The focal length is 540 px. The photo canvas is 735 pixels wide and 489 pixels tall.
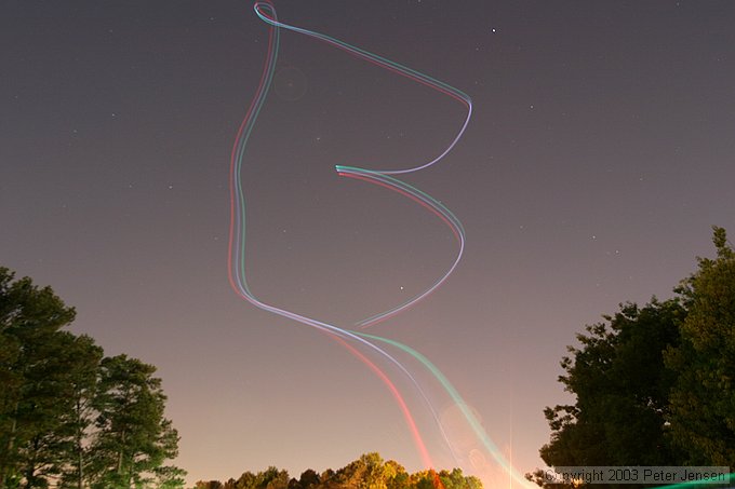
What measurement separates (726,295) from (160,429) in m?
39.9

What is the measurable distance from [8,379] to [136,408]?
18285mm

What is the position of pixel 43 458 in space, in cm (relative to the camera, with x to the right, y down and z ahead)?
(-2082, 1376, 3453)

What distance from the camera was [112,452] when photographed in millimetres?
39406

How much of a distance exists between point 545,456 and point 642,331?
1059 centimetres

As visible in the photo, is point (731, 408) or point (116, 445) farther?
point (116, 445)

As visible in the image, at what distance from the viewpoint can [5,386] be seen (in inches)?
944

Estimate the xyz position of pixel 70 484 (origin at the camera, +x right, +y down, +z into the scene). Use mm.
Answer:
(-19804, 16016, 35844)

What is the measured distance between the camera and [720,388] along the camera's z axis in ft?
62.9

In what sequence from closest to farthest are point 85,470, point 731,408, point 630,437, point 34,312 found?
point 731,408, point 630,437, point 34,312, point 85,470

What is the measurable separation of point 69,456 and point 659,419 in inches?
1424

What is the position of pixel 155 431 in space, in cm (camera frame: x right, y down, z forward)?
(-1661, 1462, 4200)

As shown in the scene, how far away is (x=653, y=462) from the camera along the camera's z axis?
80.3ft

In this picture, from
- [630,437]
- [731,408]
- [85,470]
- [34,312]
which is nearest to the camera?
[731,408]

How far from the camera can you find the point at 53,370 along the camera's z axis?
30312 millimetres

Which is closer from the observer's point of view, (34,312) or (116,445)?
(34,312)

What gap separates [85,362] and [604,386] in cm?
3105

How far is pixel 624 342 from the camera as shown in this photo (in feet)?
92.1

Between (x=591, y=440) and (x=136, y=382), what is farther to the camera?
(x=136, y=382)

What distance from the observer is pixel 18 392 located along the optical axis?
25.7 metres

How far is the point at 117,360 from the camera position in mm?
42094

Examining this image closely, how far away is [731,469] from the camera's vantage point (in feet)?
61.6

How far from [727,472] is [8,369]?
30010 mm
